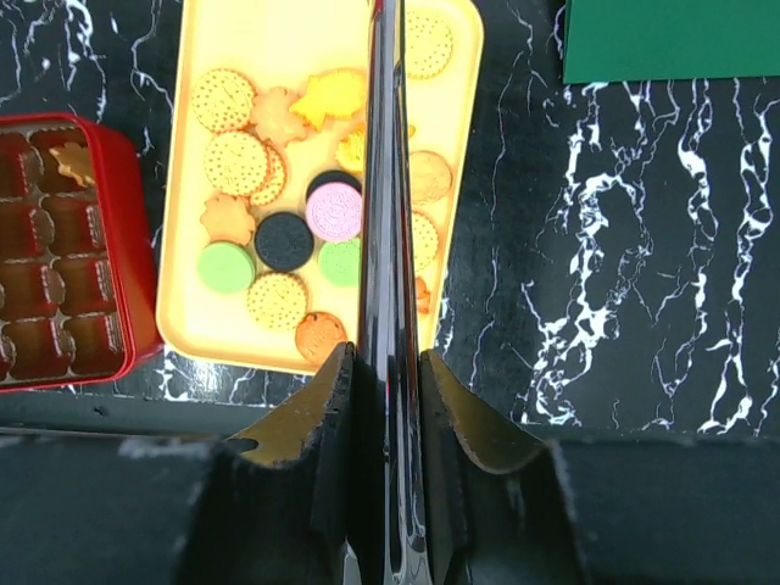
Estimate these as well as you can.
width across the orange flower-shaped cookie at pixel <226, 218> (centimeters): 4
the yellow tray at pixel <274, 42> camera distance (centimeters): 36
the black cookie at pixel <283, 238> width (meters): 0.04
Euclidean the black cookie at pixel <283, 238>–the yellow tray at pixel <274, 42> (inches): 6
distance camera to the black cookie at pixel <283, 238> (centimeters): 37
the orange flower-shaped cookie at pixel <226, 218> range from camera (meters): 0.36
